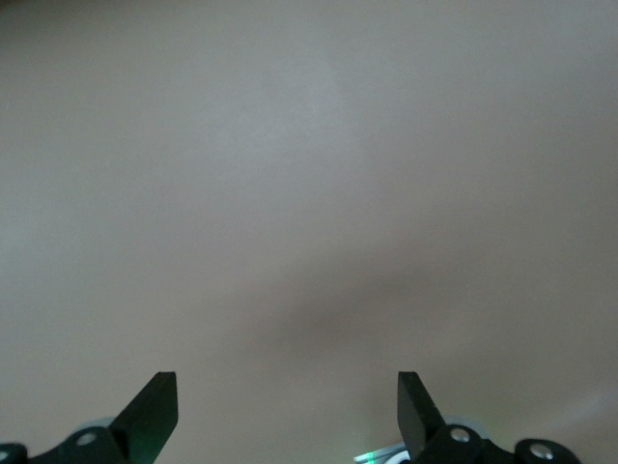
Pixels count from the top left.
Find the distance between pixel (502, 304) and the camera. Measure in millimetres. 627 millimetres.
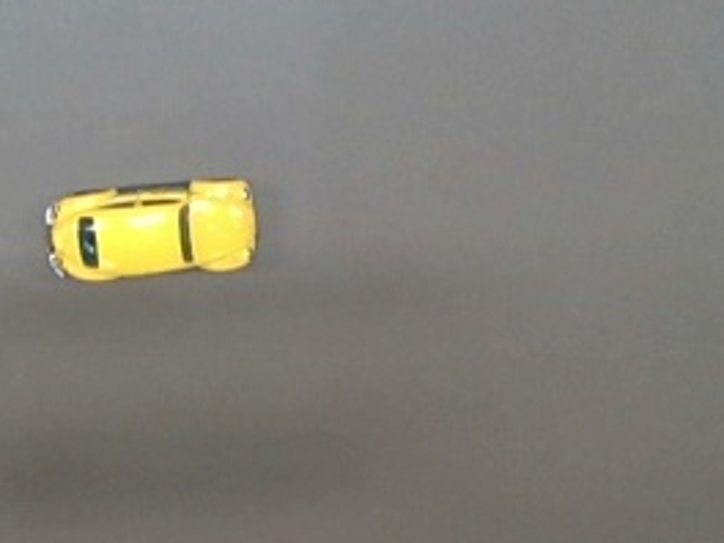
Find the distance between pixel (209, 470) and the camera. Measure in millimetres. 596 millimetres.
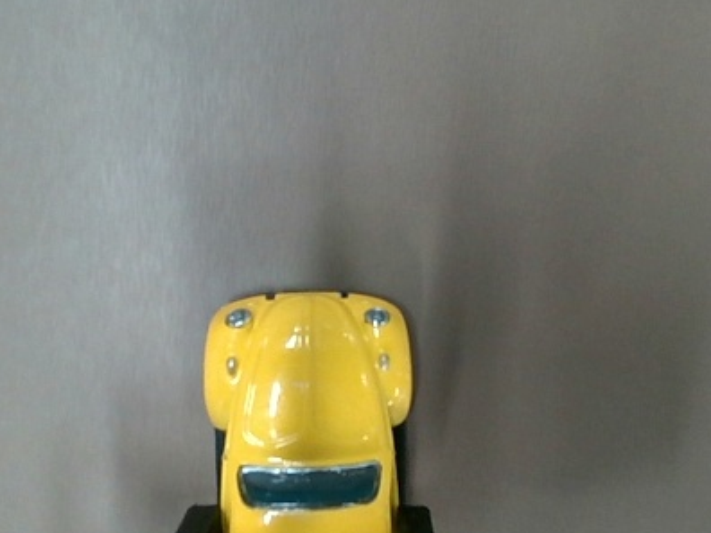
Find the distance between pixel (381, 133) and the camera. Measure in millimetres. 169 millimetres.
